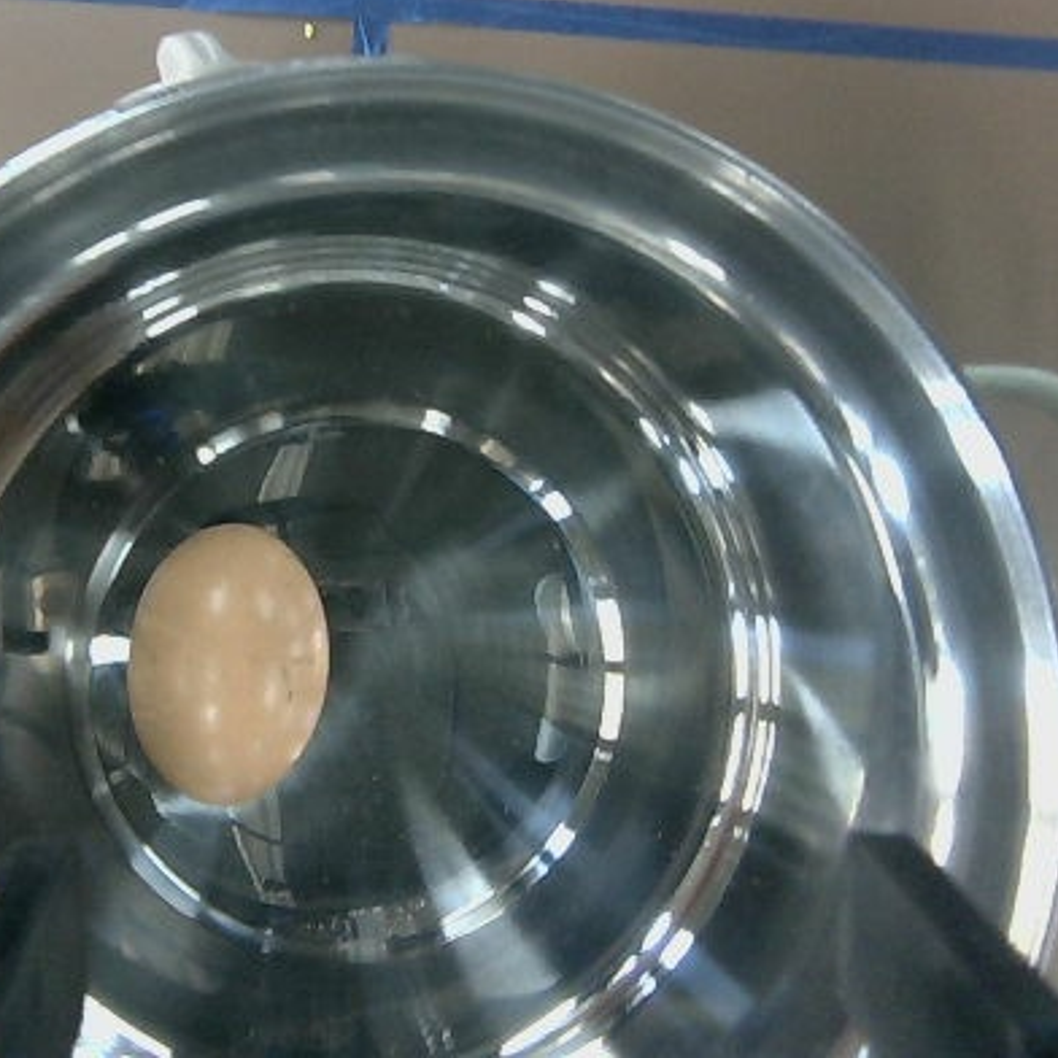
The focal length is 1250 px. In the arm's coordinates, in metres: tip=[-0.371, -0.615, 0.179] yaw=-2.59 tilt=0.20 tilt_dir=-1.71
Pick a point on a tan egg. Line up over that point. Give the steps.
Tan egg: pixel (228, 641)
Where the gripper would land: (335, 681)
Gap right in the picture ≈ -0.026 m
Gap up in the picture ≈ 0.013 m
Picture right, in the arm's axes = (cos(yaw), sin(yaw)) = (cos(-2.59), sin(-2.59)) = (-0.852, -0.524)
Picture up, in the arm's axes = (-sin(yaw), cos(yaw)) = (0.524, -0.852)
Move = gap right × picture right + gap up × picture up = -0.026 × (-0.852, -0.524) + 0.013 × (0.524, -0.852) = (0.029, 0.003) m
Goal = tip + move = (-0.371, -0.615) + (0.029, 0.003) = (-0.342, -0.612) m
Length of the move = √(0.029² + 0.003²) = 0.029 m
Already lined up (within 0.02 m)? 0.029 ≥ 0.02, so no
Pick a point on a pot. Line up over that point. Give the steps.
Pot: pixel (649, 506)
Where the gripper would land: (335, 681)
Gap right in the picture ≈ 0.072 m
Gap up in the picture ≈ 0.041 m
Picture right, in the arm's axes = (cos(yaw), sin(yaw)) = (cos(-2.59), sin(-2.59)) = (-0.852, -0.524)
Picture up, in the arm's axes = (-sin(yaw), cos(yaw)) = (0.524, -0.852)
Move = gap right × picture right + gap up × picture up = 0.072 × (-0.852, -0.524) + 0.041 × (0.524, -0.852) = (-0.040, -0.073) m
Goal = tip + move = (-0.371, -0.615) + (-0.040, -0.073) = (-0.411, -0.688) m
Length of the move = √((-0.040)² + (-0.073)²) = 0.083 m
Already lined up (within 0.02 m)? 0.083 ≥ 0.02, so no
